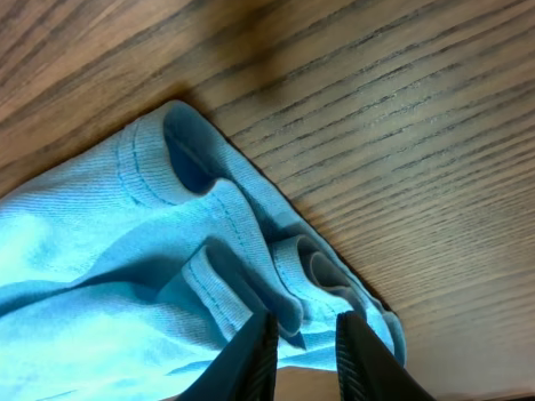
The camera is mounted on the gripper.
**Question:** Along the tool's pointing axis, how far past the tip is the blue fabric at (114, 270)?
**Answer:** approx. 4.0cm

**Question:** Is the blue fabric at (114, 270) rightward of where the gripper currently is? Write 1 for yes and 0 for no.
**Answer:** 0

